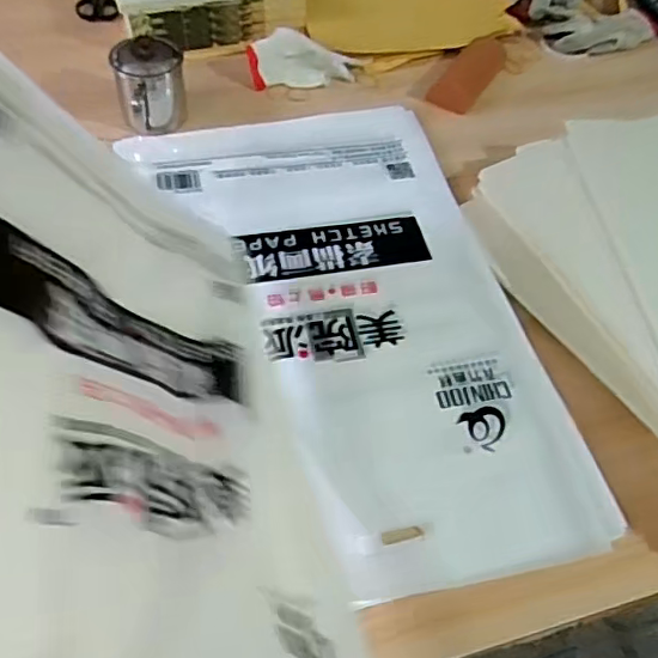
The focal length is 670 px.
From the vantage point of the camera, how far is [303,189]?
856mm

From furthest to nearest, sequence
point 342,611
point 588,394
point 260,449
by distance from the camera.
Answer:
point 588,394 > point 260,449 > point 342,611

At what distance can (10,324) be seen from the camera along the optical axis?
0.38 metres

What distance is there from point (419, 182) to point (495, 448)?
0.37 m

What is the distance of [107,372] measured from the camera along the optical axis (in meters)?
0.45

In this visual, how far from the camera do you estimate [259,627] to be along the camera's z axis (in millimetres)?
420

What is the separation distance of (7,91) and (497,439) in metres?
0.53

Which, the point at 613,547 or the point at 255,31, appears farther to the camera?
the point at 255,31

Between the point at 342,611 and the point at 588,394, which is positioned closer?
the point at 342,611

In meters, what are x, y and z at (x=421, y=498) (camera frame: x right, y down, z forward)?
(0.087, 0.158, 0.629)

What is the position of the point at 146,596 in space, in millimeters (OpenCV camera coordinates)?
(-101, 148, 374)

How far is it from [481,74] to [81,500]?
845 mm

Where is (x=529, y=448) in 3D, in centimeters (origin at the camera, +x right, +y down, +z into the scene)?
(19.7, 11.7, 66.1)

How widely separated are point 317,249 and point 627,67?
0.60 meters

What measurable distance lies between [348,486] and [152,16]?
2.340ft

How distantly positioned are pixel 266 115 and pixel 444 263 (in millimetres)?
358

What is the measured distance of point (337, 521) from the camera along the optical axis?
0.61m

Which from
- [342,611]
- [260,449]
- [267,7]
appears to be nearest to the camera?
[342,611]

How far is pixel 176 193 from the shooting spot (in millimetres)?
823

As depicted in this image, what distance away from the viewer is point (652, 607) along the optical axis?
136.2 cm

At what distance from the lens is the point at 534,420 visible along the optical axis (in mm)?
677

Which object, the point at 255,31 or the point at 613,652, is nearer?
the point at 255,31

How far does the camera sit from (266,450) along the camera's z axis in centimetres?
57.8
